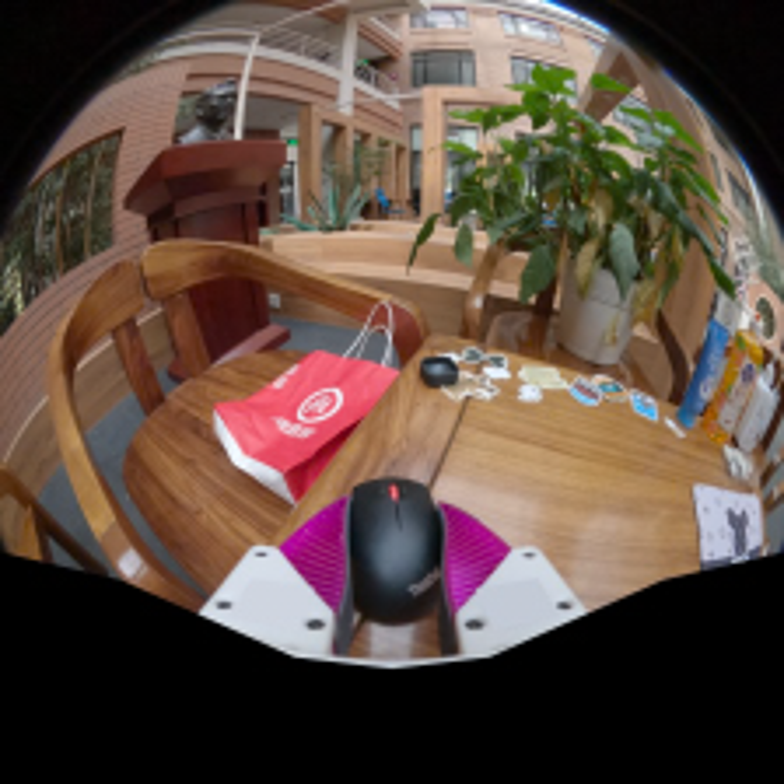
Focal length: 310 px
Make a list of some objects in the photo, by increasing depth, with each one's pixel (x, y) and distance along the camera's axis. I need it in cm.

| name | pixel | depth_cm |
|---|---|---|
| sticker | [645, 407] | 31.4 |
| sticker | [530, 393] | 33.5 |
| sticker | [582, 390] | 34.3 |
| sticker | [607, 386] | 35.3 |
| sticker | [537, 376] | 36.7 |
| sticker | [474, 355] | 39.9 |
| red paper bag | [281, 435] | 44.8 |
| wooden chair | [176, 267] | 54.8 |
| wooden podium | [218, 190] | 91.7 |
| wooden chair | [512, 327] | 92.9 |

